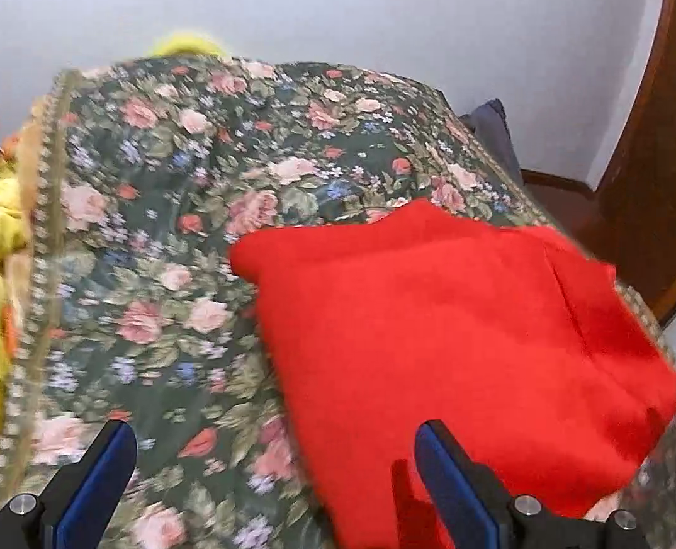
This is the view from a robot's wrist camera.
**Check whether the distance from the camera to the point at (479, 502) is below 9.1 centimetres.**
yes

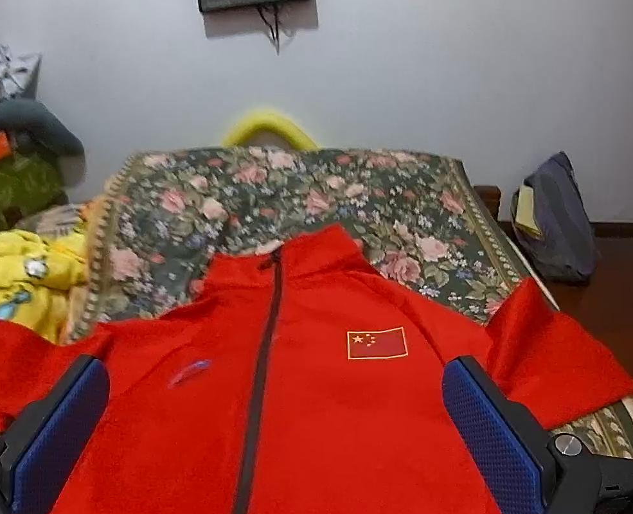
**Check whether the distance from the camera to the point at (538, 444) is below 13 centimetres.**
yes

